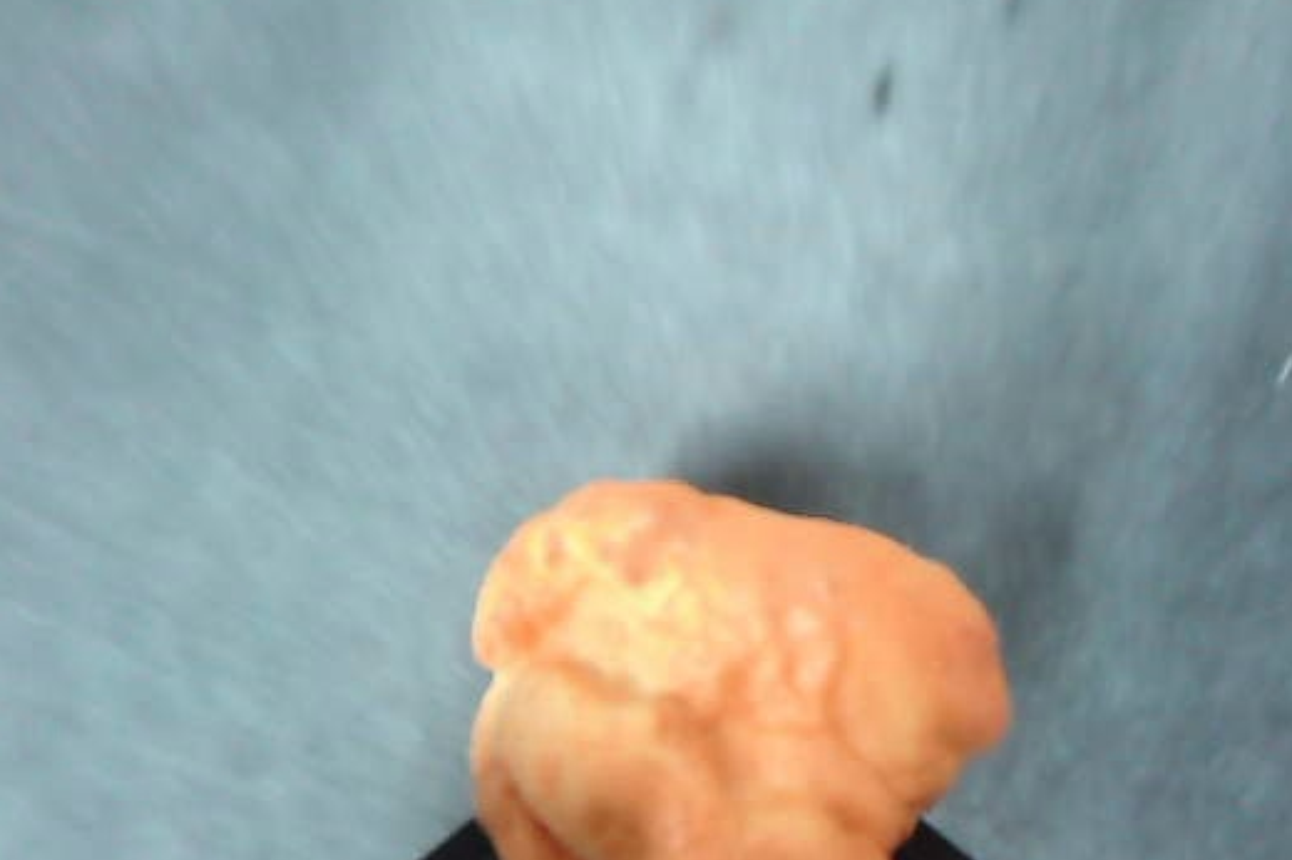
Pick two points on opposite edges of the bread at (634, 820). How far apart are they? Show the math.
Physical size ≈ 3.8 cm
Opposite edges: (480, 820), (918, 820)
Apparent size = 918 - 480 = 438 px
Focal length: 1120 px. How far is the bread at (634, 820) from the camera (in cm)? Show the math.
Distance = focal length · physical size / apparent size = 1120 · 3.8 / 438 = 9.7 cm
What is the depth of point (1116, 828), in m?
0.143
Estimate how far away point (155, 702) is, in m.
0.155
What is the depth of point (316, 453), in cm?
15.7
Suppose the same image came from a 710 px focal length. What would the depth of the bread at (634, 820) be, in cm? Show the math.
Distance = focal length · physical size / apparent size = 710 · 3.8 / 438 = 6.2 cm
